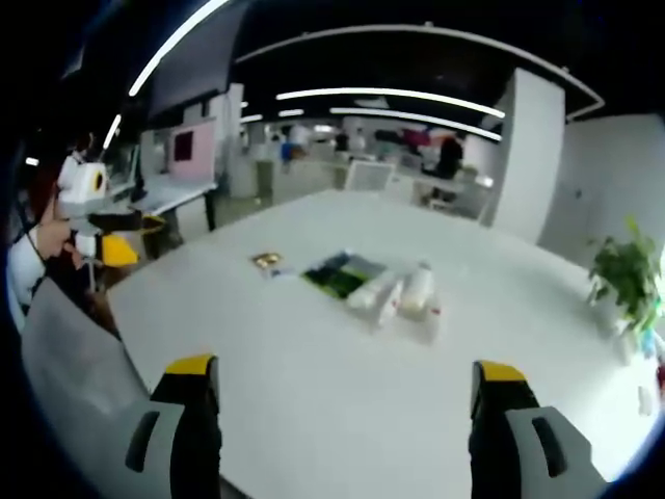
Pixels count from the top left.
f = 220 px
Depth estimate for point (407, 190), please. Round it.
231 centimeters.

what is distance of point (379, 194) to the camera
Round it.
204 centimeters.

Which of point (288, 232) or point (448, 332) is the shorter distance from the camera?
Point (448, 332).

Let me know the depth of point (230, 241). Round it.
57 centimeters.

